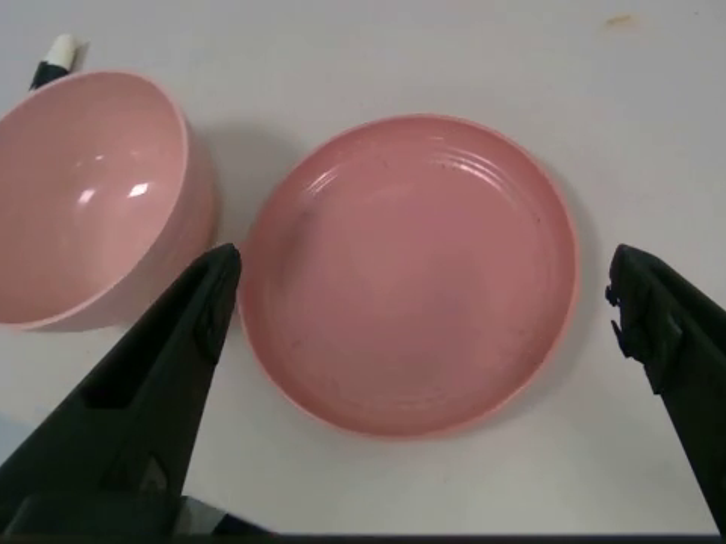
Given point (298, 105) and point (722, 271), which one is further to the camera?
point (298, 105)

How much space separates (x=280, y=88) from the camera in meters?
0.294

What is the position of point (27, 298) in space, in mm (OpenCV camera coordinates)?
(-178, 14, 271)

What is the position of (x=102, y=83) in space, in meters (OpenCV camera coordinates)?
(-0.130, -0.094, 0.251)

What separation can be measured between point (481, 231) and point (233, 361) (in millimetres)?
134

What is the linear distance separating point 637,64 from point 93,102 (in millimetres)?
278

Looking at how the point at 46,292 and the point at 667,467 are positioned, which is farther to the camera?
the point at 46,292

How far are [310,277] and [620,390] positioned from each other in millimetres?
147

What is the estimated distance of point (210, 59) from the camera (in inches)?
12.60

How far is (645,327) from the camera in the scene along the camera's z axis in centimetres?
9.9

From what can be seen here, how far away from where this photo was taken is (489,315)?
0.699ft

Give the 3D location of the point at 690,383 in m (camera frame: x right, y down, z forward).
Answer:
(0.058, 0.020, 0.084)

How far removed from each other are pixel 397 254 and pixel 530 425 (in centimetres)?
9.7

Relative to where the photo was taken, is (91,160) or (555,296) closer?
(555,296)

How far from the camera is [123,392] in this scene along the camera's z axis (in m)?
0.081

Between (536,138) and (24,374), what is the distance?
296 mm

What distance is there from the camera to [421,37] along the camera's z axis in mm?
278

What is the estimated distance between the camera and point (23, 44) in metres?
0.390

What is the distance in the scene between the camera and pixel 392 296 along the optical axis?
232 mm

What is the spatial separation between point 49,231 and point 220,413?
0.154 meters

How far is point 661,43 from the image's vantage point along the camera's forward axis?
235 millimetres
